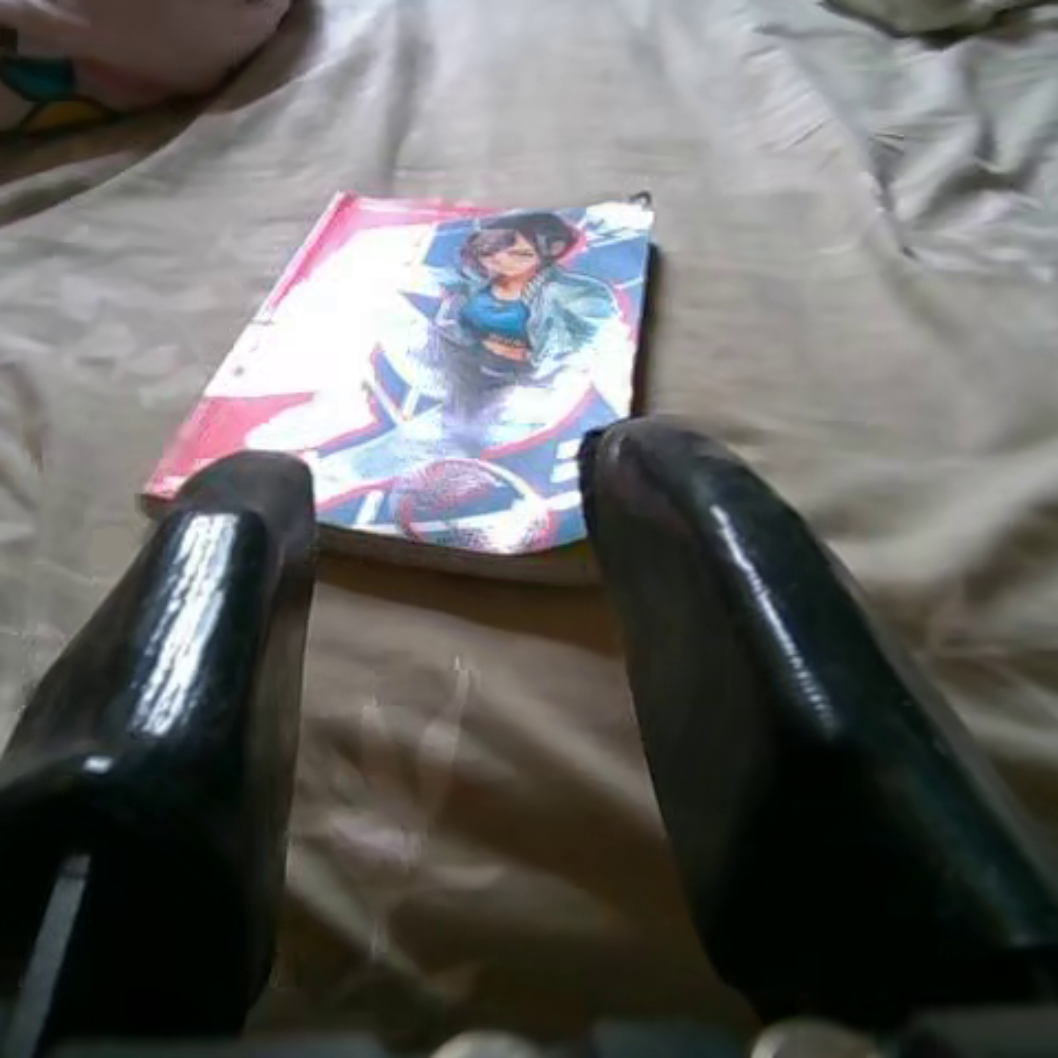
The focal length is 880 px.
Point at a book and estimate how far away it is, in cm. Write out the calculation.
Pixel: (424, 375)
Endpoints: (238, 337), (633, 392)
Apparent size = sqrt((633 - 238)^2 + (392 - 337)^2) = 399 px
Actual size: about 15.0 cm
Distance from the camera = focal length * actual size / apparent size = 880 * 15.0 / 399 = 33.1 cm
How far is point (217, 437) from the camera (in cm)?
29.5
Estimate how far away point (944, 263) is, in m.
0.359
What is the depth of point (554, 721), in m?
0.234
